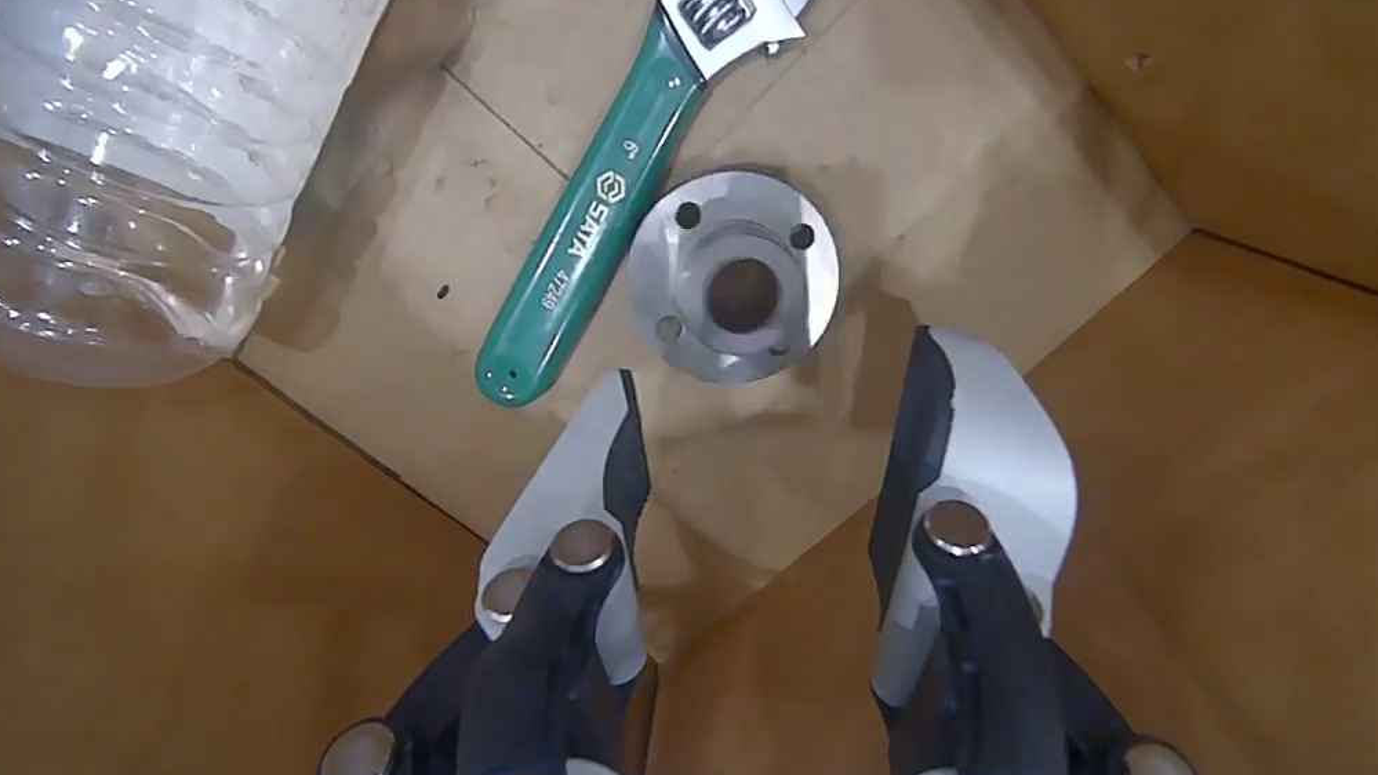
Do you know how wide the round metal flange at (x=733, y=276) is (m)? 0.056 m
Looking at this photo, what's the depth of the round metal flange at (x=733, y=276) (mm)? 166 mm
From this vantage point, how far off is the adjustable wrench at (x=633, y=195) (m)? 0.160 m
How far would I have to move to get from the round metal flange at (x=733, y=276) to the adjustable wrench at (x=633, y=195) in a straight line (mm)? 31 mm
